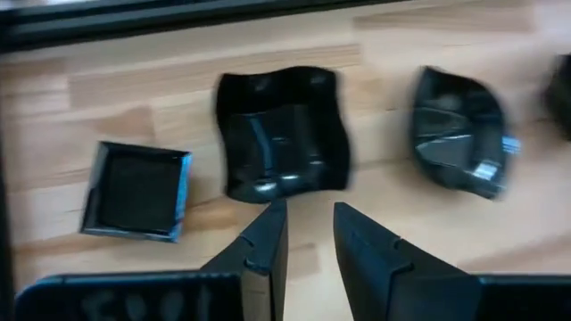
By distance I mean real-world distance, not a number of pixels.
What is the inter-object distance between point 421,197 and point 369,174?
46 millimetres

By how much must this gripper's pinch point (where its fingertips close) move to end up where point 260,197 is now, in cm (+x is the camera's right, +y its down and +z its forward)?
(-3.0, 0.5, 9.2)

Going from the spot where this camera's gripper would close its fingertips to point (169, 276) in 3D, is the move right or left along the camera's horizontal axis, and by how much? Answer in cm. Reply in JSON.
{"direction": "left", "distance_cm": 2.5}

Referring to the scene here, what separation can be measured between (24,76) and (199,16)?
0.135 metres

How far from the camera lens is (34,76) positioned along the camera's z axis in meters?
0.211

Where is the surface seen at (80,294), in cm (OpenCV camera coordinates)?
(-2.6, 1.6, 3.5)

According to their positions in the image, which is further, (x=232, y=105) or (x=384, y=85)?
(x=384, y=85)

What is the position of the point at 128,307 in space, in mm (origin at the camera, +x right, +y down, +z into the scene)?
(-20, 18, 36)

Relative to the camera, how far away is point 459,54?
9.99 inches

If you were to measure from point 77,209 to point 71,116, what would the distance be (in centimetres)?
6.9

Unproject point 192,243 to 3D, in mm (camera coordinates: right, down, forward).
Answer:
(-69, 58, 207)

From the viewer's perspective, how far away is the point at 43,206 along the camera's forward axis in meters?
0.200

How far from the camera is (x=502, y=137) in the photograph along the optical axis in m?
0.218

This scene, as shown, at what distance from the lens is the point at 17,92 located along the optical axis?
20.8 cm

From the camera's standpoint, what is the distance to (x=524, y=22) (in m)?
0.266

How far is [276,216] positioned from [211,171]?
0.138 metres

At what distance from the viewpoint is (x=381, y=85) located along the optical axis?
0.241m

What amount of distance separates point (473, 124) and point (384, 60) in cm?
8.7

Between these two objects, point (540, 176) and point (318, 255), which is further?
point (540, 176)

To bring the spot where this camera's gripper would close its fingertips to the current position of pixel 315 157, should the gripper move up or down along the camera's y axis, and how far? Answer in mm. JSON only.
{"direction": "up", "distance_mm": 23}

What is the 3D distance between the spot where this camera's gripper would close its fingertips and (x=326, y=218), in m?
0.115

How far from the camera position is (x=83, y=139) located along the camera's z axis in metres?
0.209

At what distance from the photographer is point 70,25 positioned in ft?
0.688

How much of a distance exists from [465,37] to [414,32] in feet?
0.159

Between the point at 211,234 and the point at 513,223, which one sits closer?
the point at 211,234
